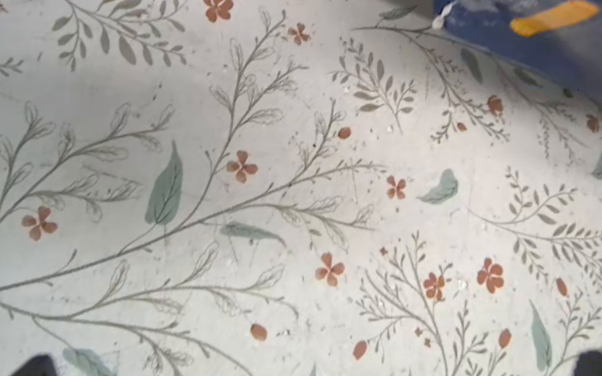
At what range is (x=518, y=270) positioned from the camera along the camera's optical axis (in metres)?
0.30

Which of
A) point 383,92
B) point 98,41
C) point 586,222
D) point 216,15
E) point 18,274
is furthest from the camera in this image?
point 586,222

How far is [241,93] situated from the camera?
0.26 metres

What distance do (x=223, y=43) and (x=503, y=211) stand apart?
7.05 inches

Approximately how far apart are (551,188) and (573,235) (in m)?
0.03

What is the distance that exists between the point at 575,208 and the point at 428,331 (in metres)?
0.12

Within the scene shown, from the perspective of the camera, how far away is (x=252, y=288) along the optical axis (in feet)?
0.81

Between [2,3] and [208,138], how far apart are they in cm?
10.8

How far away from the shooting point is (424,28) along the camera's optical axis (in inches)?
11.88

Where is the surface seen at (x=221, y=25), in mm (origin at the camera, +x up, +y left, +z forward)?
(79, 40, 259)

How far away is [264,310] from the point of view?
24.7 centimetres

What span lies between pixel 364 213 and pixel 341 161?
0.03 m

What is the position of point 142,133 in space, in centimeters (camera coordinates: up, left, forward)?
(2.5, 7.2, 24.0)

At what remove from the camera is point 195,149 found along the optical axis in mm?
246

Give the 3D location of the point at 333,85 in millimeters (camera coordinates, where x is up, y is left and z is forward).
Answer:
(53, -18, 275)

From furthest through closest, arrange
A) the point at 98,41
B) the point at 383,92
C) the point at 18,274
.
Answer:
1. the point at 383,92
2. the point at 98,41
3. the point at 18,274

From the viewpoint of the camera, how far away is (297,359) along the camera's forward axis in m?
0.25

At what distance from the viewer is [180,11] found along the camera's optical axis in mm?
253

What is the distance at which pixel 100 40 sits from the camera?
239 millimetres

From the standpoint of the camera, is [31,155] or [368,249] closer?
[31,155]

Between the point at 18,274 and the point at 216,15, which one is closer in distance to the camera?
the point at 18,274

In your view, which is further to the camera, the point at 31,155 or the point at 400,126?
the point at 400,126

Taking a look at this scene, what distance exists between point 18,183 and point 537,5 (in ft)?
0.72
